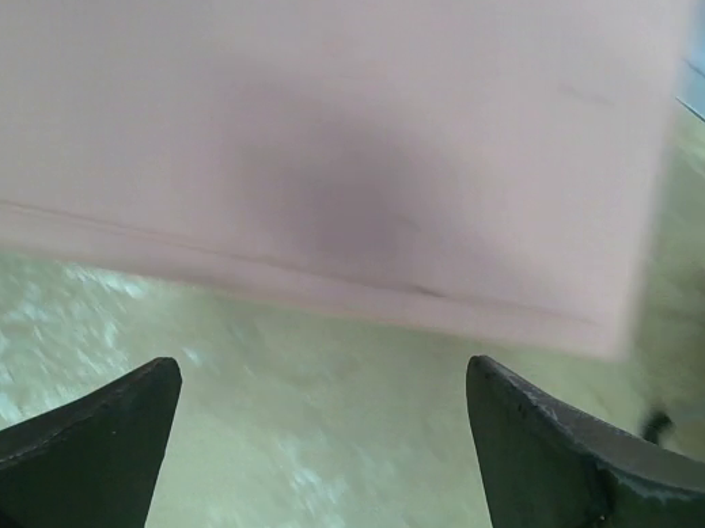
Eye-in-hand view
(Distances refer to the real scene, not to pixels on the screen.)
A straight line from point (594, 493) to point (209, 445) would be 23.1 cm long.
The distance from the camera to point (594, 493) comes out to 7.3 cm.
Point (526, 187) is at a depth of 20.4 cm.
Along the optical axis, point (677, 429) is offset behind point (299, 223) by 13.2 cm.
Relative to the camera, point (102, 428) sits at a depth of 9.9 cm.
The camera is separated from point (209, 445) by 26.8 cm.
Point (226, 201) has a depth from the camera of 18.4 cm.
